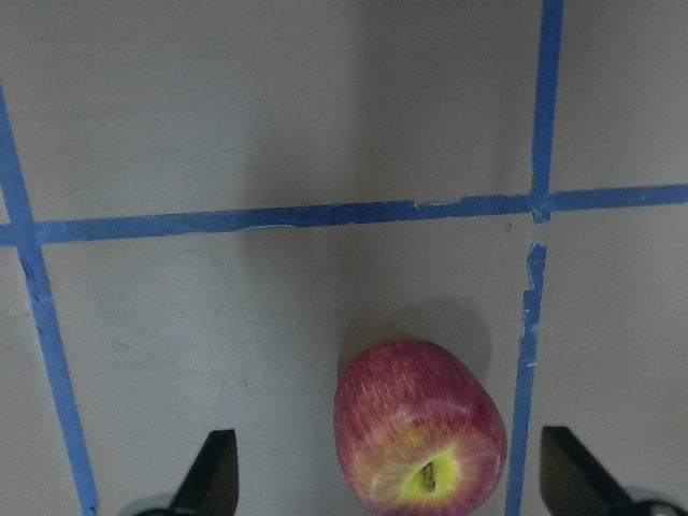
> What's the straight-line gap from fingertip to the apple in cm? Round it. Digits only.
4
